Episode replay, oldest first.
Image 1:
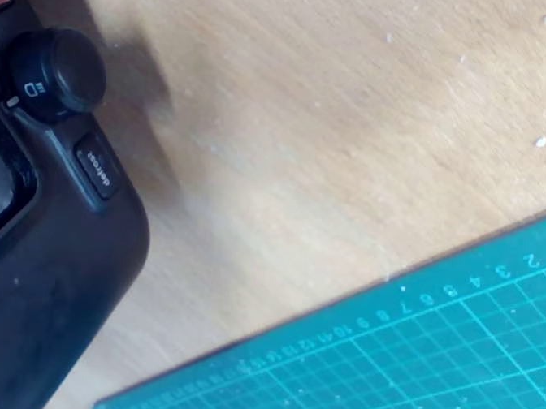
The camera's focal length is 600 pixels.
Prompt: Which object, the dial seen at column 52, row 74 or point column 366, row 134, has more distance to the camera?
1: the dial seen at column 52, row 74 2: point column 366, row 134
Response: 2

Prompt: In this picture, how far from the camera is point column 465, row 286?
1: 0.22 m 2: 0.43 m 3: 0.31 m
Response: 3

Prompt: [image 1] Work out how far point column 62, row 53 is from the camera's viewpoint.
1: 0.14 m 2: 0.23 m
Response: 2

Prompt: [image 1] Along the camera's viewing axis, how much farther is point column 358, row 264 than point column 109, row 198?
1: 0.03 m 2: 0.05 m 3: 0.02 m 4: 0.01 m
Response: 2

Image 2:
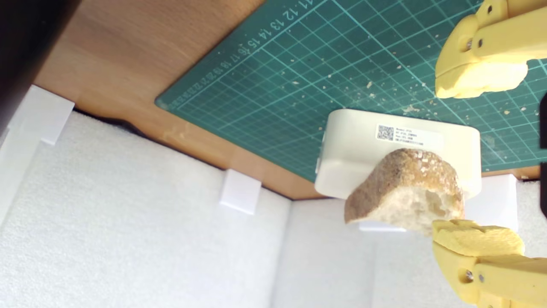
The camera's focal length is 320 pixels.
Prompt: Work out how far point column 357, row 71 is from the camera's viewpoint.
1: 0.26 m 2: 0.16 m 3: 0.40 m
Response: 1

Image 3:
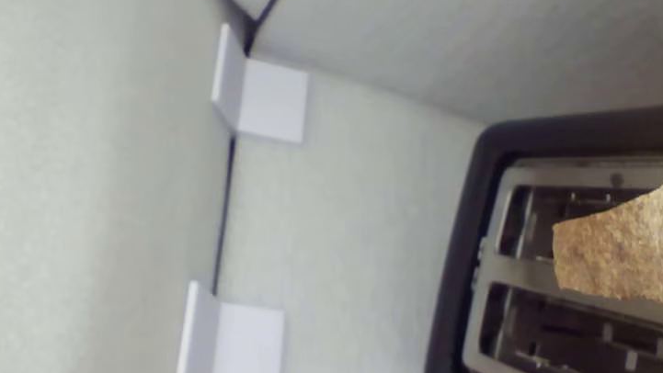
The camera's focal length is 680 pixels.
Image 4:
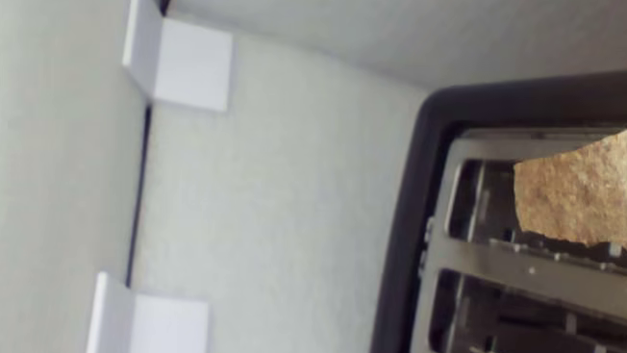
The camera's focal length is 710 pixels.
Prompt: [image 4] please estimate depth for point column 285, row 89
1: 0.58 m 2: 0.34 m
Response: 1

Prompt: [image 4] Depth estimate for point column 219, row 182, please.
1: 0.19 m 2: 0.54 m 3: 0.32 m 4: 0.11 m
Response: 2

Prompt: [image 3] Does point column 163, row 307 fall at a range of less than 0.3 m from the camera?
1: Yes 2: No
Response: 2

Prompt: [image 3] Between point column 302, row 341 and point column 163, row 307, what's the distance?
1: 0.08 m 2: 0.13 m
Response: 2

